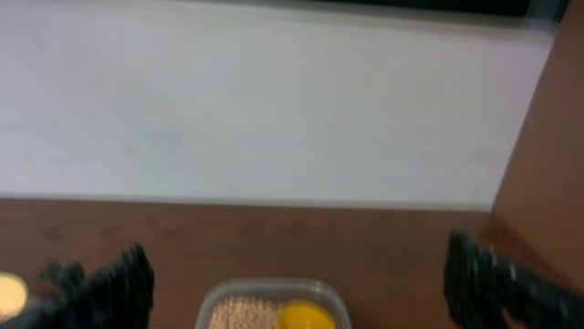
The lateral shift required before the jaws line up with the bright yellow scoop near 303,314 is 1.5 cm to the right.
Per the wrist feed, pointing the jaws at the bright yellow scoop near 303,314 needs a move down.
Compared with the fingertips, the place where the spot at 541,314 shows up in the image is lower.
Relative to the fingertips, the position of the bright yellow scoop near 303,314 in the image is lower.
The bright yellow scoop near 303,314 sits 33.3 cm from the camera.
